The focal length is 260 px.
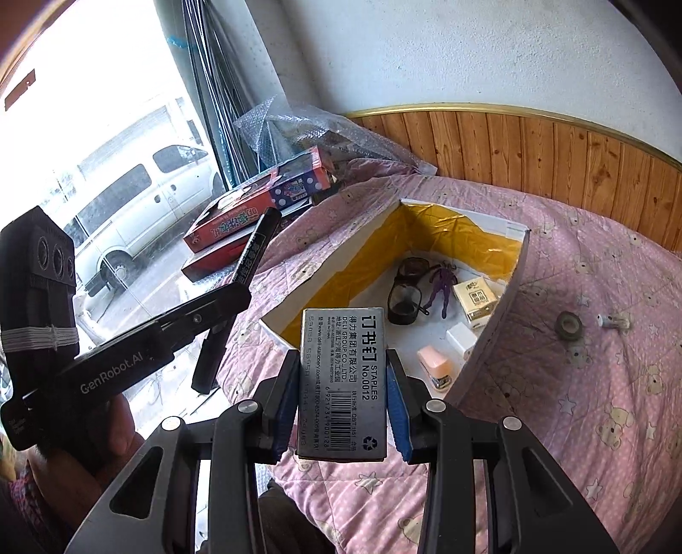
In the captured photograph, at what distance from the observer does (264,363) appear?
39.5 centimetres

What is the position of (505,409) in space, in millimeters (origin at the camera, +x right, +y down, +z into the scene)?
(191, 139, 238)

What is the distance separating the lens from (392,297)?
399 millimetres

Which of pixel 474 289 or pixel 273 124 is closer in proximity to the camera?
pixel 474 289

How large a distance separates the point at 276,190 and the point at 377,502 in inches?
26.83

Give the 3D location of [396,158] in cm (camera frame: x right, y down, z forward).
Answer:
(17.6, -41.4, 74.4)

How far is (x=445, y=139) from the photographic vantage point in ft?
2.01

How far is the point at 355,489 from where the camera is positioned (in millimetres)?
227

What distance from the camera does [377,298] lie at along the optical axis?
41.8cm

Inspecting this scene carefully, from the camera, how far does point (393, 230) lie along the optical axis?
0.42 m

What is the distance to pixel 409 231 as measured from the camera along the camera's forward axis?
1.453ft

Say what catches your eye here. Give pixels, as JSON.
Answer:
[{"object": "tape roll", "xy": [570, 325]}]

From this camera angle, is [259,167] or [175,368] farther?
[259,167]

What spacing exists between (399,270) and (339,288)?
11.5 centimetres

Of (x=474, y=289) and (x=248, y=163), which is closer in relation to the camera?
(x=474, y=289)

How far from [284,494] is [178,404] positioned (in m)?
0.25

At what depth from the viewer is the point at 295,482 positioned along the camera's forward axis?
24.7 cm

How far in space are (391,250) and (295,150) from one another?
0.64m
